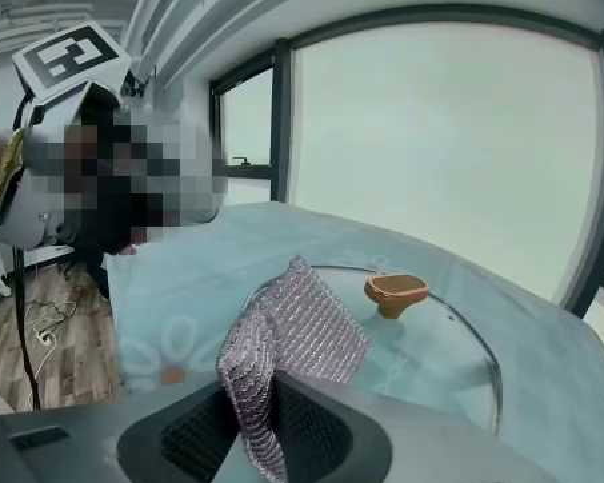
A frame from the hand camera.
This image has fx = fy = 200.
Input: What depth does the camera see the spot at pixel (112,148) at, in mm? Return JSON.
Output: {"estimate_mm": 89}
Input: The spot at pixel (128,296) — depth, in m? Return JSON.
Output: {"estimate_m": 0.198}
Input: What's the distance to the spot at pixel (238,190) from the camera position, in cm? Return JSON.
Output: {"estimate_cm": 179.1}
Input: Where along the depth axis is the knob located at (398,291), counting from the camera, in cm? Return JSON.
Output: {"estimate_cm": 18.3}
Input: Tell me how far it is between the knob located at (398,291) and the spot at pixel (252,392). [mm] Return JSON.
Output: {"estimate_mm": 158}
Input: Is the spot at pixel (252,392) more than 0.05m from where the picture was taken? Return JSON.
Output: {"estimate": true}
